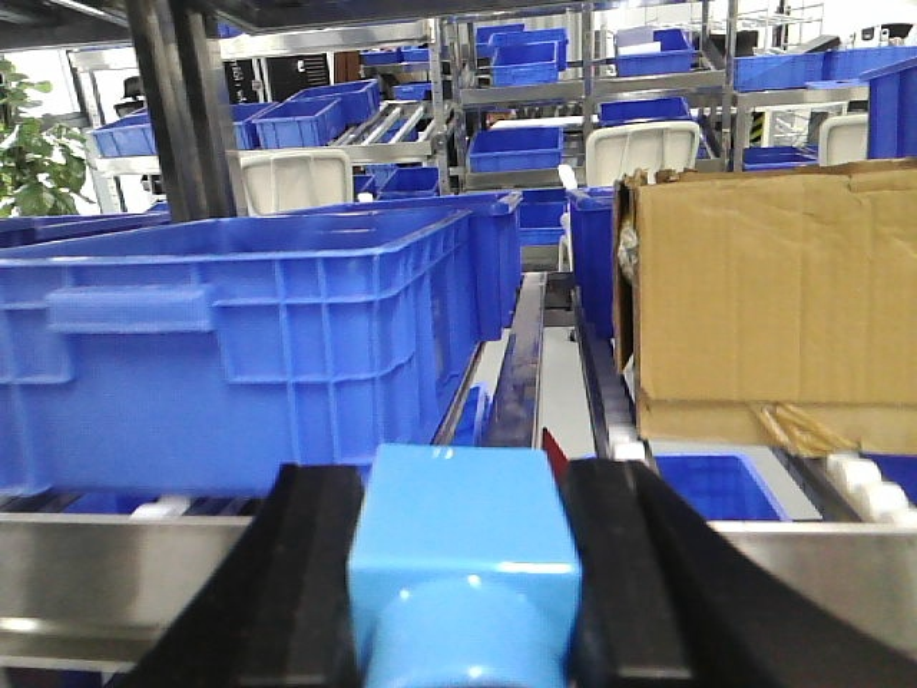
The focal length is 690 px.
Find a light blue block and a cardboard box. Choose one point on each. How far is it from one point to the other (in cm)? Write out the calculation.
Light blue block: at (466, 545), depth ≈ 9.1 cm
Cardboard box: at (774, 301), depth ≈ 49.0 cm
Difference across the image ≈ 22.8 cm
Depth difference = 49.0 − 9.1 = 39.9 cm
Straight-line distance = √(difference across the image² + depth difference²) = √(22.8² + 39.9²) = 46.0 cm
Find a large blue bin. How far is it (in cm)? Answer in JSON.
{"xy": [217, 346], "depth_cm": 44.3}
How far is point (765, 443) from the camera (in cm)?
51.7
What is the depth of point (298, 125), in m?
3.11
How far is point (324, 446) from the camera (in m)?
0.45
